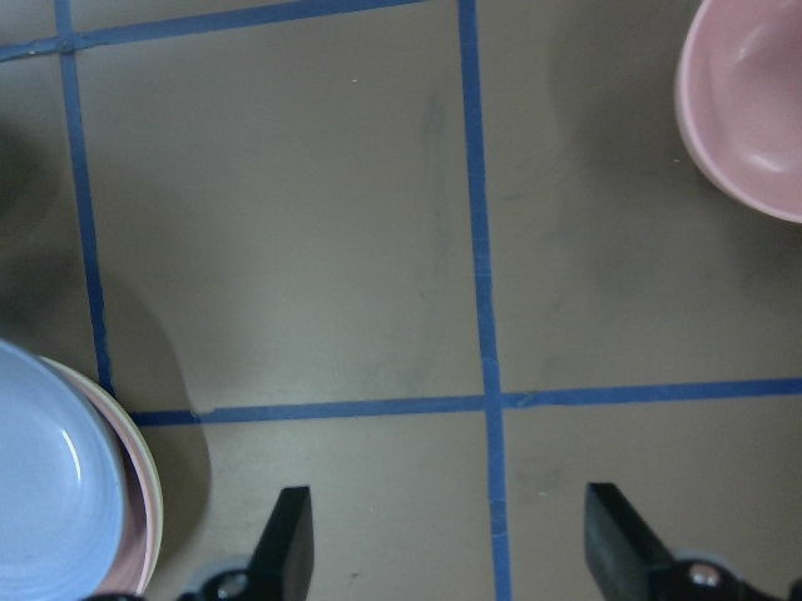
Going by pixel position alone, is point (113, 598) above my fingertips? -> no
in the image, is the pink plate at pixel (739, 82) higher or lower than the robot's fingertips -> higher
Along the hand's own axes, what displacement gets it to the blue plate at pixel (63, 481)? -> left 23.8 cm, down 8.2 cm and forward 21.7 cm
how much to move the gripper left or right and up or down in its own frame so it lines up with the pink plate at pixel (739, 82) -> right 16.6 cm and up 16.1 cm
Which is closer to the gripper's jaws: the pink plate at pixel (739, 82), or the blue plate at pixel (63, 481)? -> the pink plate
